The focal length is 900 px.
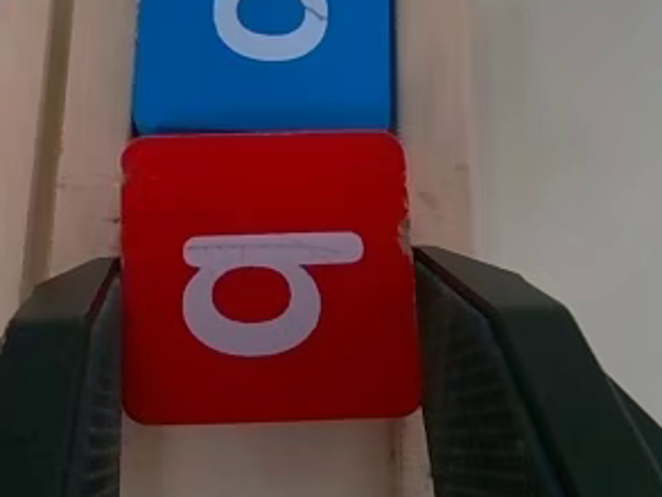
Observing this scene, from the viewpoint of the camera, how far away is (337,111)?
11.2 centimetres

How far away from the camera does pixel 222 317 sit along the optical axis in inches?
3.74

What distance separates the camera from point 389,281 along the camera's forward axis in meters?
0.098

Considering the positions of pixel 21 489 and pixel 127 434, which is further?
pixel 127 434

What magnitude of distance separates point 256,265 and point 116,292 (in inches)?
0.61

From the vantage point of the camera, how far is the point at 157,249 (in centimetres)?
9.6

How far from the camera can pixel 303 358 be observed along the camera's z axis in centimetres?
9.6

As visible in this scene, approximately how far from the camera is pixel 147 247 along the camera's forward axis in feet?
0.316

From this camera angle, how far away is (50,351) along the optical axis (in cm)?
7.2

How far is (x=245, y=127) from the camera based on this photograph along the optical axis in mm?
110

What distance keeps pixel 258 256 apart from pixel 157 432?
2.8 cm

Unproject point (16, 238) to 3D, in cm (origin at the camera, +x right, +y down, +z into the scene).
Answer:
(-4.0, -0.1, 11.1)

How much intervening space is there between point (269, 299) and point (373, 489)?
0.098ft

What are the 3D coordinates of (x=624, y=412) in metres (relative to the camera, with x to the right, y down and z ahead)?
(0.022, 0.012, 0.071)

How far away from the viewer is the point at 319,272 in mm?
98

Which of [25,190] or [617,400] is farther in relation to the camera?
[25,190]

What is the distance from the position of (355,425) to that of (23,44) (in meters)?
0.067

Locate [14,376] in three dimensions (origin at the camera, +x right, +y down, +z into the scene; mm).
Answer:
(-25, 10, 69)

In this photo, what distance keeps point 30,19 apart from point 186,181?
38 mm
